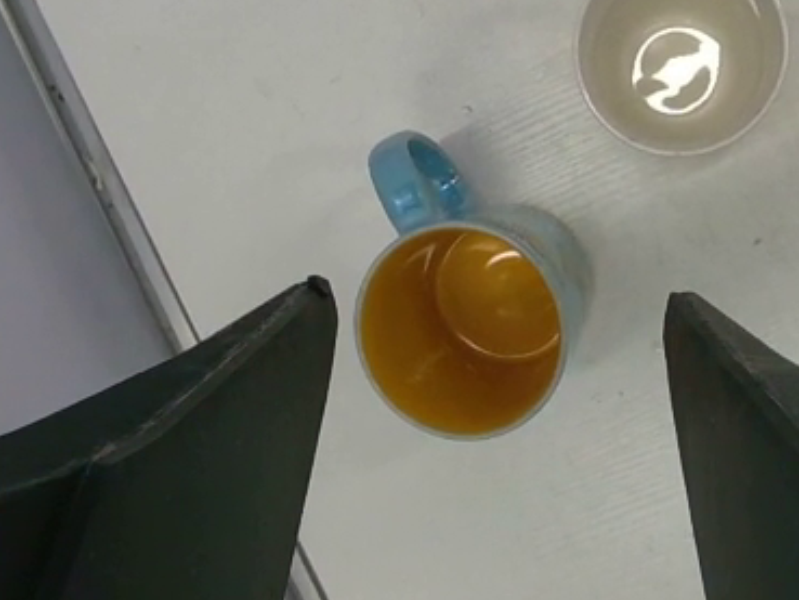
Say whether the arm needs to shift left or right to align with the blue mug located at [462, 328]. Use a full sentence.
In this image, the blue mug located at [462, 328] sits on the gripper's left.

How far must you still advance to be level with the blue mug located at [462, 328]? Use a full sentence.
Along where the gripper points, the separation between its tips and the blue mug located at [462, 328] is 14.9 centimetres.

